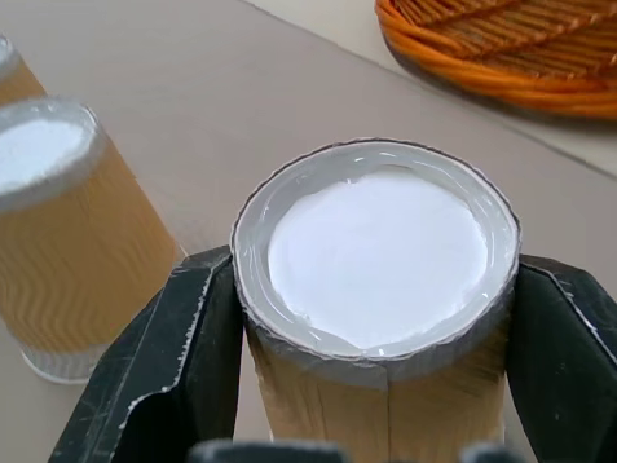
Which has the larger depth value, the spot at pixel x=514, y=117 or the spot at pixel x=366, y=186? spot at pixel x=514, y=117
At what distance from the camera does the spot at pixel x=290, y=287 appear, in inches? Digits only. 3.6
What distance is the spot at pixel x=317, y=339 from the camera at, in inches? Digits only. 3.2
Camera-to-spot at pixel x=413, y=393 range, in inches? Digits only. 3.2
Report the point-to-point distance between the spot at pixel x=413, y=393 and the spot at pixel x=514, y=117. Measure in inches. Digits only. 10.3
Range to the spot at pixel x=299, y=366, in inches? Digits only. 3.3
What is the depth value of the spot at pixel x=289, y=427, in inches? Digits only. 3.9
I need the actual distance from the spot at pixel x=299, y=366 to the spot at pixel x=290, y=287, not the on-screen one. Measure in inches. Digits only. 0.6
